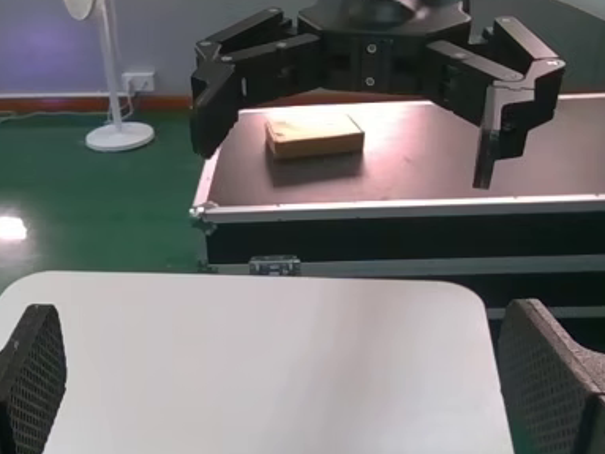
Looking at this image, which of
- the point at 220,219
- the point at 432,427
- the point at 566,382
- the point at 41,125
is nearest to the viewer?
the point at 566,382

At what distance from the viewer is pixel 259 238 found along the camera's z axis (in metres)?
1.667

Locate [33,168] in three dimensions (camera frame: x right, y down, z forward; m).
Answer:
(-1.310, -0.287, 3.274)

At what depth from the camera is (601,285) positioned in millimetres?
1747

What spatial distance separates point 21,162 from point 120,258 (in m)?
1.127

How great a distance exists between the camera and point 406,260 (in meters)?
1.707

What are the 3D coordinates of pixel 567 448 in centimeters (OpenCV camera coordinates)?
(4.9, 4.1, 12.8)

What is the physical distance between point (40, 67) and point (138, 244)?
1661mm

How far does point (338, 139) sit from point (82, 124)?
2327 mm

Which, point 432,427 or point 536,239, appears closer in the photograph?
point 432,427

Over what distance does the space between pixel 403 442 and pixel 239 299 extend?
27.7cm

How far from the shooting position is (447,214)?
1.648 meters

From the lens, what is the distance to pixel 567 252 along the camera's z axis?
5.575 feet

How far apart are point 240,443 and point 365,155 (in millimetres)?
1346

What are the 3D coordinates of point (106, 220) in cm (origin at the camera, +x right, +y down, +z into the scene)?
(-82.8, -2.7, 284.9)

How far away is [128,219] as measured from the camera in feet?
9.371

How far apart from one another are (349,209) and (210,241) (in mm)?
341

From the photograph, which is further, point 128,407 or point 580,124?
point 580,124

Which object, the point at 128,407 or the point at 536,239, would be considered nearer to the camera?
the point at 128,407

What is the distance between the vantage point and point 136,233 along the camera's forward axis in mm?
2753

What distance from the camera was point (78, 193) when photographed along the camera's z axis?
120.35 inches

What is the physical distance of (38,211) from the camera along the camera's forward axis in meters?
2.907

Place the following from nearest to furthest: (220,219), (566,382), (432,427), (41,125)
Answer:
1. (566,382)
2. (432,427)
3. (220,219)
4. (41,125)
